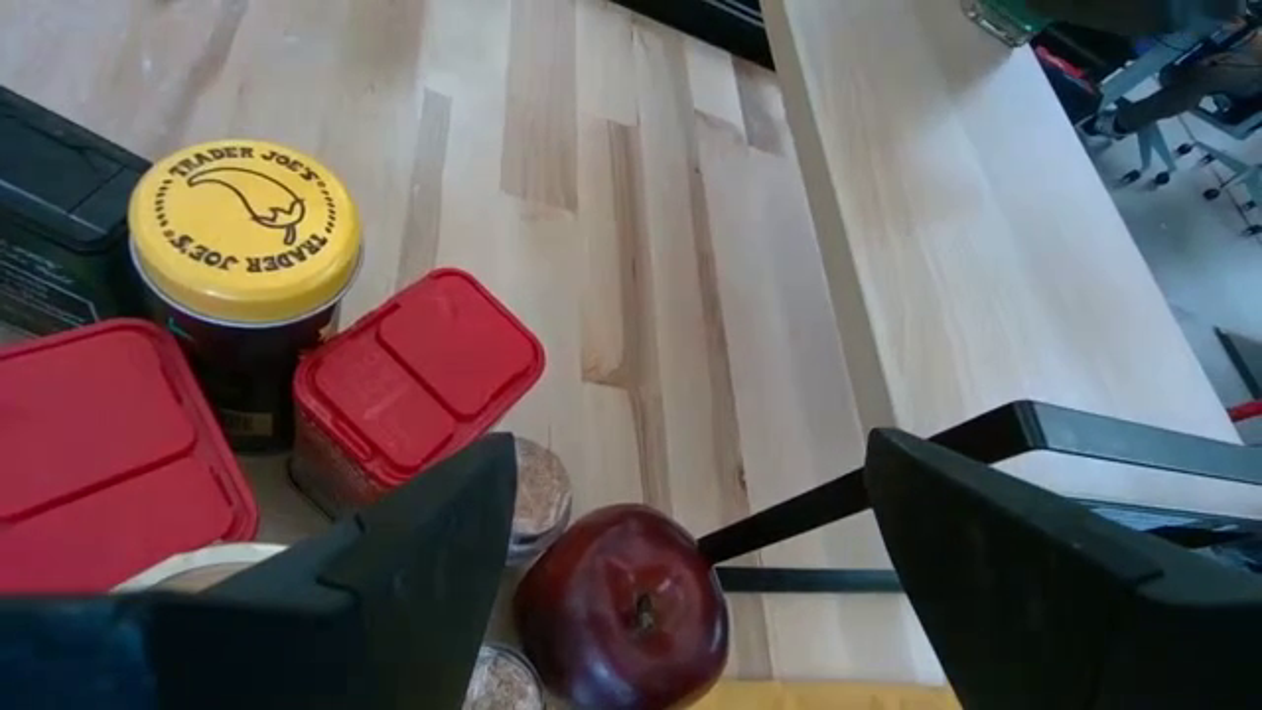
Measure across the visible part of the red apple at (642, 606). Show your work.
True span ≈ 6.6 cm
Edge pixels: (515, 606), (726, 606)
Span in the image = 726 - 515 = 211 px
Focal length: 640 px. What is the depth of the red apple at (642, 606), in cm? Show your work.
Distance from the camera = focal length · true span / span in the image = 640 · 6.6 / 211 = 20.0 cm
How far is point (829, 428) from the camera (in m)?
0.360
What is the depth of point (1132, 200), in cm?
299.2
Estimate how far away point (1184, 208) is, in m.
3.288
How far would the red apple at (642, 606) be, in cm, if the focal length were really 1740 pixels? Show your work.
Distance from the camera = focal length · true span / span in the image = 1740 · 6.6 / 211 = 54.4 cm
